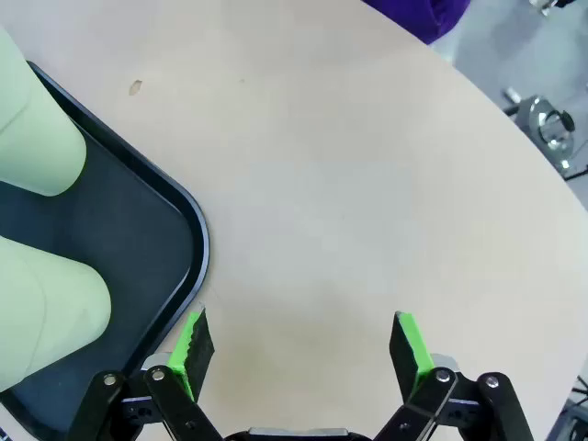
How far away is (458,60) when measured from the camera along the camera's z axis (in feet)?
4.687

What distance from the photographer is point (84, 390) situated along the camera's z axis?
208 millimetres

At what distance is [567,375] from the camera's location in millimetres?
274

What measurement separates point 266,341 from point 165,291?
0.276 feet

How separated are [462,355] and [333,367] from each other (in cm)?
12.0

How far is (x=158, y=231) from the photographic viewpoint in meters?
0.240

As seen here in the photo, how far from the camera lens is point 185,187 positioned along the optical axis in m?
0.251

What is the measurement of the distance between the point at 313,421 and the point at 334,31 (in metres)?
0.355

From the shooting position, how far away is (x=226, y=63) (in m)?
0.272

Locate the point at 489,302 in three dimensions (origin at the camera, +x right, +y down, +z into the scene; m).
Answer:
(0.180, 0.068, 0.270)

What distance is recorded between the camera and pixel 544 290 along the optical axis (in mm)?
282

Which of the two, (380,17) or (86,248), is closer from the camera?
(86,248)

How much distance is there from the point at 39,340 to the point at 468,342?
31.4cm

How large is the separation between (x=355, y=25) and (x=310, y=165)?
171 mm

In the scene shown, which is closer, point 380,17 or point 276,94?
point 276,94

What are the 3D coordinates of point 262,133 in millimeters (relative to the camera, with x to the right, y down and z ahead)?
(-27, -78, 265)

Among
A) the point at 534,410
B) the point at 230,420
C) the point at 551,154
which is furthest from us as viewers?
the point at 551,154

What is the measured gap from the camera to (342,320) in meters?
0.251

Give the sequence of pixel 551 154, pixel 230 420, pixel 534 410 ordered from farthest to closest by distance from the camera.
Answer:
pixel 551 154 > pixel 534 410 > pixel 230 420

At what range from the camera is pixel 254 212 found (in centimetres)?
25.5

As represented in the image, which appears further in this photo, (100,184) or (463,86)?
(463,86)

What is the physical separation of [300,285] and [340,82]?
18.3cm

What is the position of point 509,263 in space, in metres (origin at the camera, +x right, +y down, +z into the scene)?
(0.209, 0.033, 0.280)
